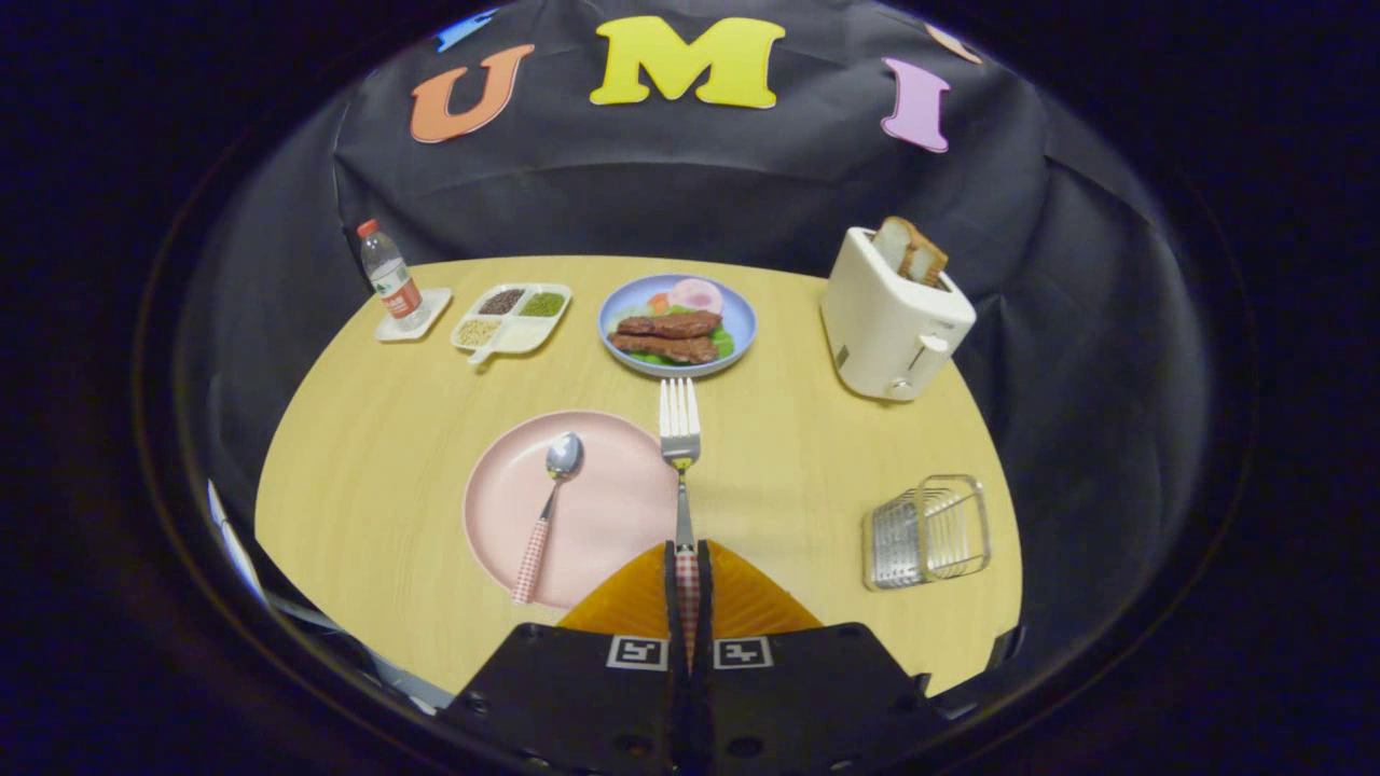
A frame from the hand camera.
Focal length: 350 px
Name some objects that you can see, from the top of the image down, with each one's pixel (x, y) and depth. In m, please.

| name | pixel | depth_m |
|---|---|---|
| blue plate | [740, 319] | 0.473 |
| brown meat | [698, 323] | 0.415 |
| white divided tray | [515, 333] | 0.412 |
| white toaster | [889, 334] | 0.330 |
| brown meat | [699, 350] | 0.390 |
| silver spoon | [564, 458] | 0.304 |
| pink plate | [621, 503] | 0.294 |
| metal wire basket | [938, 529] | 0.275 |

